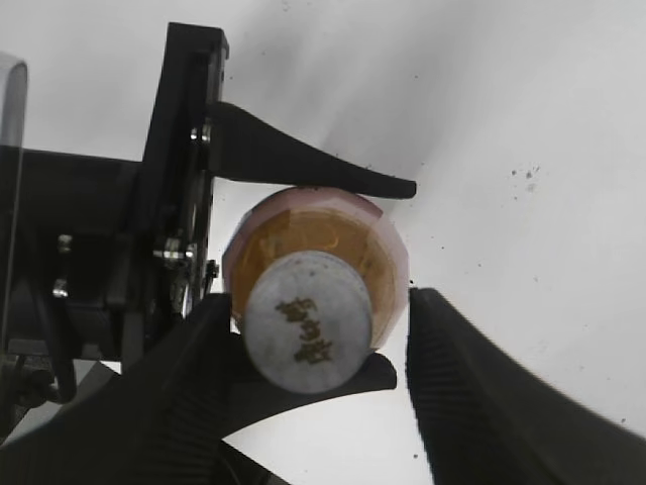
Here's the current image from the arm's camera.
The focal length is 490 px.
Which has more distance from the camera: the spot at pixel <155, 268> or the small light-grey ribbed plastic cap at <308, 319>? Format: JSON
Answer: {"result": "spot at pixel <155, 268>"}
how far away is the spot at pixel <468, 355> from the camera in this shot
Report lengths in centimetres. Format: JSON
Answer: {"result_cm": 9}
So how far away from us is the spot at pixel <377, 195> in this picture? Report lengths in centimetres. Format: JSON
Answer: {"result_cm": 17}
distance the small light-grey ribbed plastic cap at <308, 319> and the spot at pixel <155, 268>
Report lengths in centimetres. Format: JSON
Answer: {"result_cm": 6}
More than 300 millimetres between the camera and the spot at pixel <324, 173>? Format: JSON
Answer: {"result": false}
